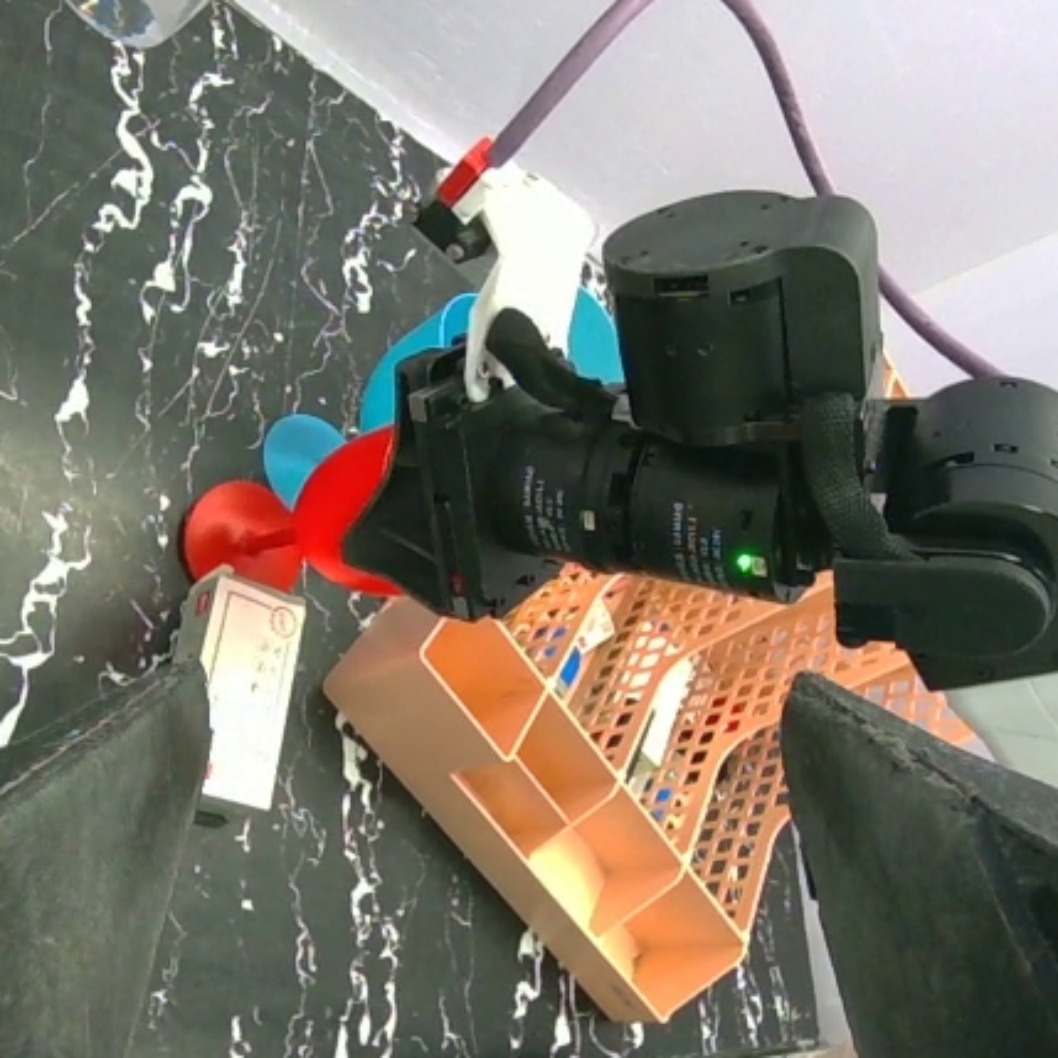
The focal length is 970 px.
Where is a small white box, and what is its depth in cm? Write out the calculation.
Position in the image: (237, 625)
Edge pixels: (209, 806), (249, 583)
Apparent size = sqrt((249 - 209)^2 + (806 - 583)^2) = 227 px
True size ≈ 11.6 cm
Distance = focal length * true size / apparent size = 970 * 11.6 / 227 = 49.6 cm
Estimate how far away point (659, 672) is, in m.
0.680
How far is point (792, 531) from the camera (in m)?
0.286
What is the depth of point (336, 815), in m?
0.550
